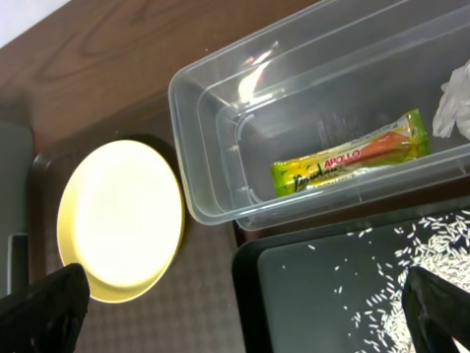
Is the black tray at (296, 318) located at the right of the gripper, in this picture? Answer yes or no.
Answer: yes
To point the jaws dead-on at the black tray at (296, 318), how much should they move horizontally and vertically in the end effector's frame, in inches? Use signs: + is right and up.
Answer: [1.9, -6.7]
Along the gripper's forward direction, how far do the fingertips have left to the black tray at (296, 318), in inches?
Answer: 5.6
